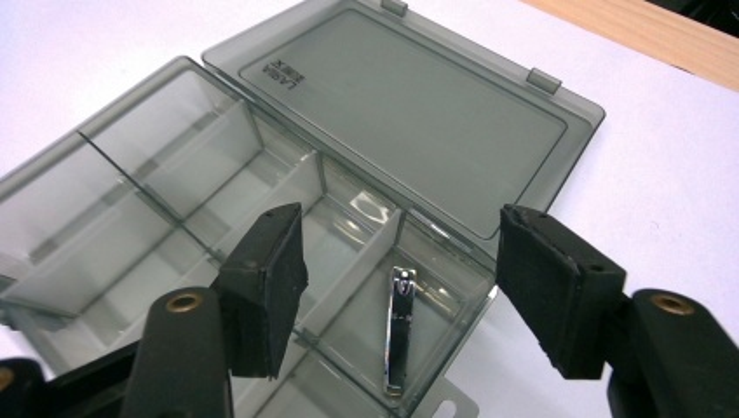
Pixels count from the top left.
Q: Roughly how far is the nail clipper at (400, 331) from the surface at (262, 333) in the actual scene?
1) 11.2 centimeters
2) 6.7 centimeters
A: 1)
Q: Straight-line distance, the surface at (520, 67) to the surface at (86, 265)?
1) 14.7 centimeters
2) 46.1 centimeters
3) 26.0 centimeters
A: 3)
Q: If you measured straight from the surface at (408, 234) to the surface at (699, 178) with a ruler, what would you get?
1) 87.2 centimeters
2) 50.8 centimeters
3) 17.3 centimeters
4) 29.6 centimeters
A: 3)
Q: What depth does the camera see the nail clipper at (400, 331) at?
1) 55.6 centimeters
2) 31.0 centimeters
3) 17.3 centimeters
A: 3)
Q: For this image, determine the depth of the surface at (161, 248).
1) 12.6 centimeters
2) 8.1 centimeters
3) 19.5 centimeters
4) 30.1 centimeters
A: 3)
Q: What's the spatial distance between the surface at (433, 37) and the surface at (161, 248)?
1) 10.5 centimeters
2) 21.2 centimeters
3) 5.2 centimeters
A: 2)
